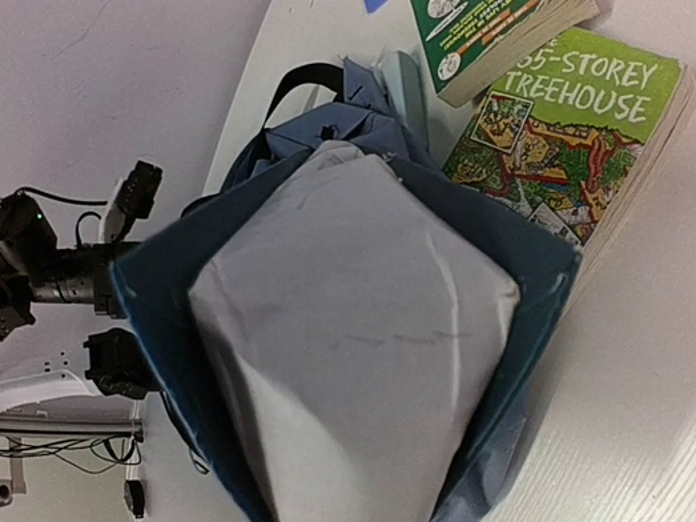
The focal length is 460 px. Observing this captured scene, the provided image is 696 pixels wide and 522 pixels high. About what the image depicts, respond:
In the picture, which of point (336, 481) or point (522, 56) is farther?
point (522, 56)

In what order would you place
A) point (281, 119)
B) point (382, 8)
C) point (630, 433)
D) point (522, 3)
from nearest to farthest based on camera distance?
point (630, 433)
point (522, 3)
point (382, 8)
point (281, 119)

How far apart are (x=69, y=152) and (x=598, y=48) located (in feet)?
2.278

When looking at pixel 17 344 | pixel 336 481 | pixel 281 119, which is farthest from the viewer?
pixel 17 344

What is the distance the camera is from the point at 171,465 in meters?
0.698

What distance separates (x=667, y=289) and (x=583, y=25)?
18.9 cm

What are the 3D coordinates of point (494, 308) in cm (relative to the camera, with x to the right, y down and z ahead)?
(2.2, 0.7, 6.7)

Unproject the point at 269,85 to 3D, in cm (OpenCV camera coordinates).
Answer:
(-11.3, -24.8, 61.4)

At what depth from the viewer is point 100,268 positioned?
380 mm

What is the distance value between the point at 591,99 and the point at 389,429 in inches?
9.84

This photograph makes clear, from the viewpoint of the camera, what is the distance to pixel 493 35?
268mm

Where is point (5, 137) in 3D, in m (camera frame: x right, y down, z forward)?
(-0.514, -0.185, 0.541)

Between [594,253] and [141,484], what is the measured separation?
95.1 cm

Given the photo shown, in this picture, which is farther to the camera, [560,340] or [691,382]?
[560,340]

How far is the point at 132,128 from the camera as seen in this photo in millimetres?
654

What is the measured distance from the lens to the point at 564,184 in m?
0.243

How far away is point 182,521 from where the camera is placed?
651mm

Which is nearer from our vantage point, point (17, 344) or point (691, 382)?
point (691, 382)

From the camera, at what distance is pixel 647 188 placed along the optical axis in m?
0.226

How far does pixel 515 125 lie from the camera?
276 mm

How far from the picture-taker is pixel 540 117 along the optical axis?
0.261 meters

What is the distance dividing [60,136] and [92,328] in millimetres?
329

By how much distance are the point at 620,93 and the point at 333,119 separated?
23.7 centimetres
